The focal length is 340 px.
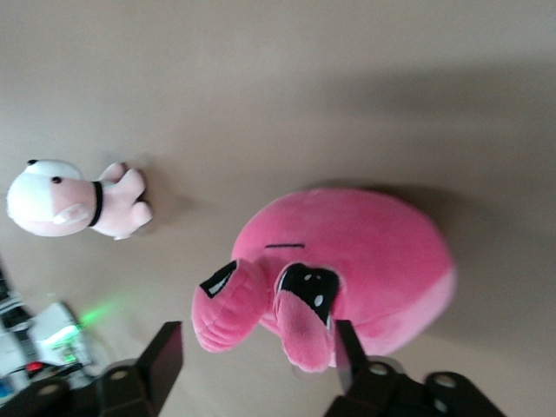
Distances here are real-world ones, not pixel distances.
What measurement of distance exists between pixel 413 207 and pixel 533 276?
106 millimetres

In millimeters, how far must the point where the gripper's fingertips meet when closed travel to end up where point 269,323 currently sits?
71

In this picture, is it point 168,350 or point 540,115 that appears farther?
point 540,115

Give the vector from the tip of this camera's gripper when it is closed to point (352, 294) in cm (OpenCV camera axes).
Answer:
(5.6, -0.6, 4.9)

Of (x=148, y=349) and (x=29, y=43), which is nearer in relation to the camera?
(x=148, y=349)

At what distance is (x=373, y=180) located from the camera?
0.32m

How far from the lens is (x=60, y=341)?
3.331ft

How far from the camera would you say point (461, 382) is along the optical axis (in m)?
0.10

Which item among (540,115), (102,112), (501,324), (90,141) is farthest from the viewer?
(90,141)

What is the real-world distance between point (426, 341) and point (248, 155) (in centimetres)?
28.1

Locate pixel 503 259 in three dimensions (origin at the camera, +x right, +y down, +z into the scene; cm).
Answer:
(18.4, 4.1, 27.5)

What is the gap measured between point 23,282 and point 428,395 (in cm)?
167.4

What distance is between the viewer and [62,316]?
41.27 inches

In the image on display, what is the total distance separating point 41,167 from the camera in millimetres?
457

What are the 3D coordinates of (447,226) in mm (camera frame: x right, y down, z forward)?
(146, 14, 292)

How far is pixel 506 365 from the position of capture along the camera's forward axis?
0.996ft

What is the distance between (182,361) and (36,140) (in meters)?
0.84

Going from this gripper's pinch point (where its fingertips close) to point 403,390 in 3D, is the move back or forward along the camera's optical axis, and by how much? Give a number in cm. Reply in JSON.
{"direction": "back", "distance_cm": 5.8}

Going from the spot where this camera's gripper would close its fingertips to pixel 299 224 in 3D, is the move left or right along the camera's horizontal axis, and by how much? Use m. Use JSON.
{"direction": "right", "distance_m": 0.025}

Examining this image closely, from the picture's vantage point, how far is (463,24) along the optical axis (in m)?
0.24

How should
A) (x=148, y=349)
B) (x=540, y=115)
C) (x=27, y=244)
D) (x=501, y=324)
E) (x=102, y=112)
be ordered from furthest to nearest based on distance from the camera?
1. (x=27, y=244)
2. (x=102, y=112)
3. (x=501, y=324)
4. (x=540, y=115)
5. (x=148, y=349)

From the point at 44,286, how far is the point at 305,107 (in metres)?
1.25

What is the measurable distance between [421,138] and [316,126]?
0.331 feet

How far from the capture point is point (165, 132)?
479 millimetres

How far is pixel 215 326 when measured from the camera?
21.4cm

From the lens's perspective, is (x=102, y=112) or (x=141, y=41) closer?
(x=141, y=41)

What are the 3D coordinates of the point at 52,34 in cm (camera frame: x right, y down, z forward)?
(-39.0, -30.1, 57.0)
